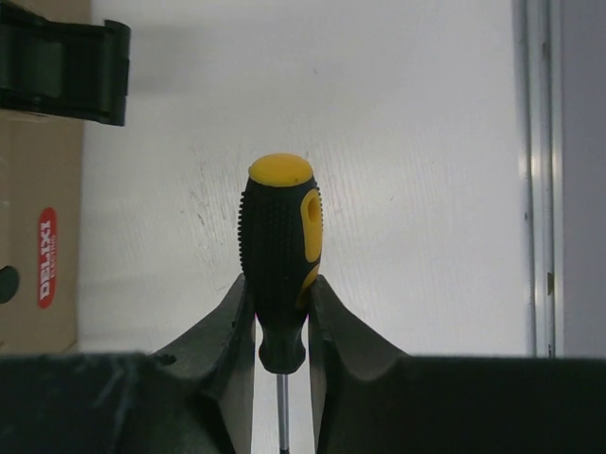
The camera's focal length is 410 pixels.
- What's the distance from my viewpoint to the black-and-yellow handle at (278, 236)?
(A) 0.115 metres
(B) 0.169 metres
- (A)
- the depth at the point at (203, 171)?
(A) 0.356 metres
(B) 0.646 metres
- (A)
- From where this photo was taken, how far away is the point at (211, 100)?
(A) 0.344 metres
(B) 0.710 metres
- (A)
